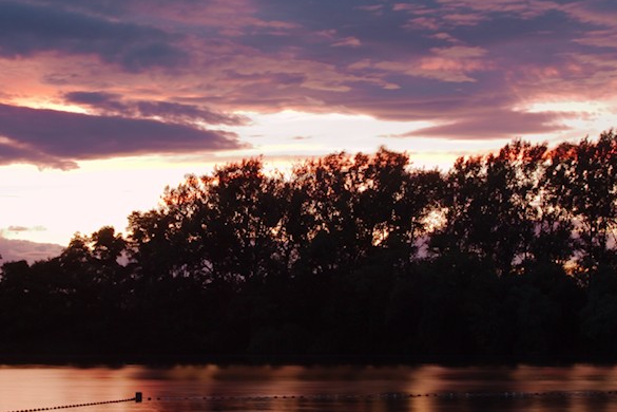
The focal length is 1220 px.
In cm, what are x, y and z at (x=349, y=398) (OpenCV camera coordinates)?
(131, 616, 3891)

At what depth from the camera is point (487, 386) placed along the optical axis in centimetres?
4732

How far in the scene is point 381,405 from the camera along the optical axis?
116ft

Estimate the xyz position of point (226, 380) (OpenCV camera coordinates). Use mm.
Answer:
(-3726, 7902, 54842)

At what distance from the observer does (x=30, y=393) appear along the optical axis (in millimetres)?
41738

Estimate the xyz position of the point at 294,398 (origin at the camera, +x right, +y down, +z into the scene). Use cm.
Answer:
(-44, 616, 3884)

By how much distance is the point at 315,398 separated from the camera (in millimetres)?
38964

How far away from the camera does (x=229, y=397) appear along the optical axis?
131 feet

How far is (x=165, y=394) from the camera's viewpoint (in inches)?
1632

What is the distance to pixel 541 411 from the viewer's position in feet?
104

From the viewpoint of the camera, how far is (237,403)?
3675 centimetres

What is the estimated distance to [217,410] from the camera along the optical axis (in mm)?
33140

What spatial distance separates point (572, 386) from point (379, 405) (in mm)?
14203

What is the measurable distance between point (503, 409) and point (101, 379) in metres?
26.2

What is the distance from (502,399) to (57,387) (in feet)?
59.7
